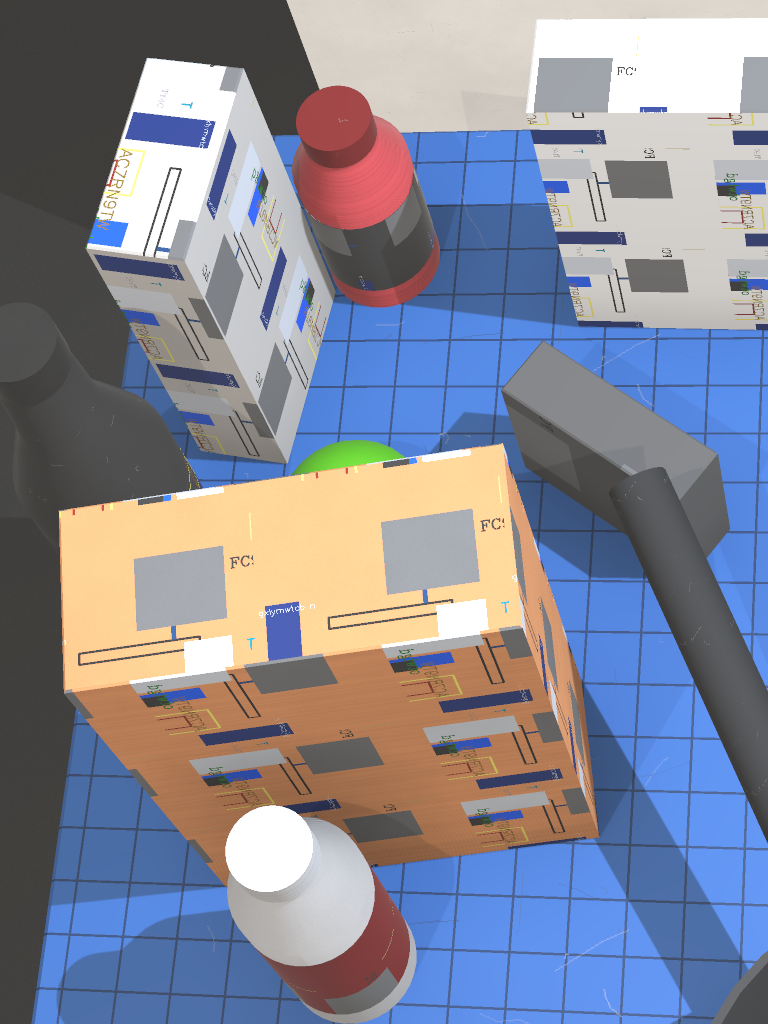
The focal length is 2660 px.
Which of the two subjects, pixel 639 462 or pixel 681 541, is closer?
pixel 681 541

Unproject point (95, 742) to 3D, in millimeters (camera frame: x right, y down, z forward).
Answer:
(-116, 93, 1075)

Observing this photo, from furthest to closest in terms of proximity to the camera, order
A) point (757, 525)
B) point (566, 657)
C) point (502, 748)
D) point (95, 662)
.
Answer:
point (757, 525)
point (566, 657)
point (502, 748)
point (95, 662)

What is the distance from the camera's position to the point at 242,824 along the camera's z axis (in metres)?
0.895

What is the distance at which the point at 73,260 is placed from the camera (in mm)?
1962

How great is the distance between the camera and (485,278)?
113.0 cm

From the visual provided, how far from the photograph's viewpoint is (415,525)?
0.845 metres

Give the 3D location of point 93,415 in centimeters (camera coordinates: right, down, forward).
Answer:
(-10.1, -3.3, 92.3)

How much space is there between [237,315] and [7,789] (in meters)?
0.844

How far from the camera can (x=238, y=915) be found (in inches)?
36.29

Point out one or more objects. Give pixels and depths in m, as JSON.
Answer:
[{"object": "box", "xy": [334, 657], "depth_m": 0.834}]

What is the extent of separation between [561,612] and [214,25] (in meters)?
1.066

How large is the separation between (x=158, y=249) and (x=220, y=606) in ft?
0.562

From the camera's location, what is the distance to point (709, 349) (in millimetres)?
1097

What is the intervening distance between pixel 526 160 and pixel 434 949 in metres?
0.349

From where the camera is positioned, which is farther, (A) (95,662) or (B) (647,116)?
(B) (647,116)

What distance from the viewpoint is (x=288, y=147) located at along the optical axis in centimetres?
117.6

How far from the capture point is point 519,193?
1144 mm
